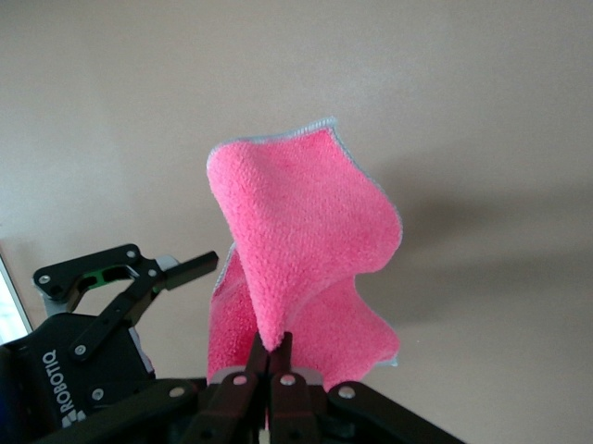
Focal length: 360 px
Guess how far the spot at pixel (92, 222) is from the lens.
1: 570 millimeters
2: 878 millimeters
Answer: 1
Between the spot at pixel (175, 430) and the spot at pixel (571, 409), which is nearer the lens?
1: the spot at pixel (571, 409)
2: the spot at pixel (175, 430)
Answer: 2
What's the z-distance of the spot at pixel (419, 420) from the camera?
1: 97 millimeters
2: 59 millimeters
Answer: 1
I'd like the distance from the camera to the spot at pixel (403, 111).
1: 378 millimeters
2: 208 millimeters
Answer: 1
